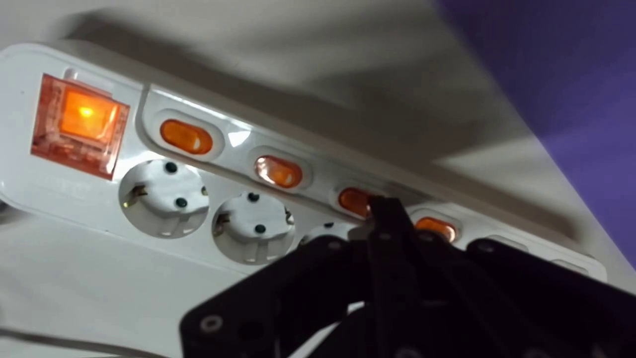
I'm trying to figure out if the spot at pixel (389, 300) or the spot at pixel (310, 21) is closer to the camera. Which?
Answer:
spot at pixel (389, 300)
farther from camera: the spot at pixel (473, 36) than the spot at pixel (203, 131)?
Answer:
Yep.
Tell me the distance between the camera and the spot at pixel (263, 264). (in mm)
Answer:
179
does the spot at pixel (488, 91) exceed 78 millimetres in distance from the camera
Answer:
Yep.
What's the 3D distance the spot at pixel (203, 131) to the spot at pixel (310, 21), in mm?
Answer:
74
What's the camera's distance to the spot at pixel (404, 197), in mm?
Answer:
175
